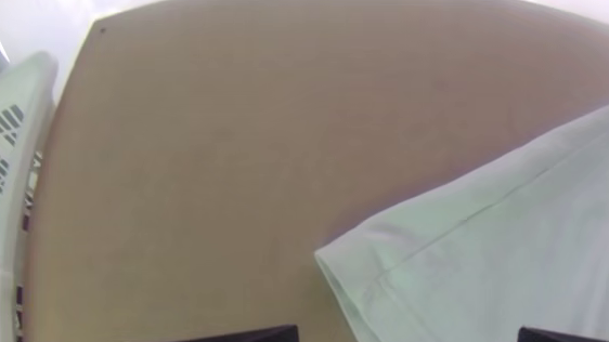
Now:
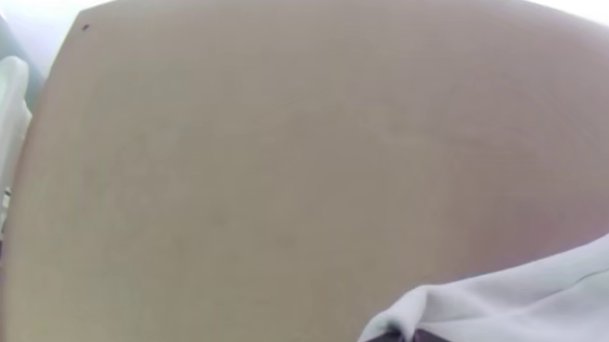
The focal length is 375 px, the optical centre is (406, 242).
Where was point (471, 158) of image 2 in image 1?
[400, 85]
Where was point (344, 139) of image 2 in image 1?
[310, 80]
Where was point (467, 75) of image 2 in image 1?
[394, 37]
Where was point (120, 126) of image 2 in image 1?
[145, 89]
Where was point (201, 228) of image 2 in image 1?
[211, 142]
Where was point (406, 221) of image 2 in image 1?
[357, 124]
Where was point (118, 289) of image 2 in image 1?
[144, 192]
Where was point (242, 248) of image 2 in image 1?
[242, 150]
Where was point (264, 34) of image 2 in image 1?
[249, 25]
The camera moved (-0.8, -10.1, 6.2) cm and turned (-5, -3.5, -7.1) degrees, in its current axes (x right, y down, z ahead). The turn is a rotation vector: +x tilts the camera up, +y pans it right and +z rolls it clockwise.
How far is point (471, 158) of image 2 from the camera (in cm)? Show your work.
Same point in image 1: (400, 85)
Lens distortion: too large to triangulate
Depth by eye ≈ 20.7 cm
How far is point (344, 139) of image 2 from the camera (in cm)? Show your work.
Same point in image 1: (310, 80)
Lens distortion: too large to triangulate
Depth by eye ≈ 19.6 cm
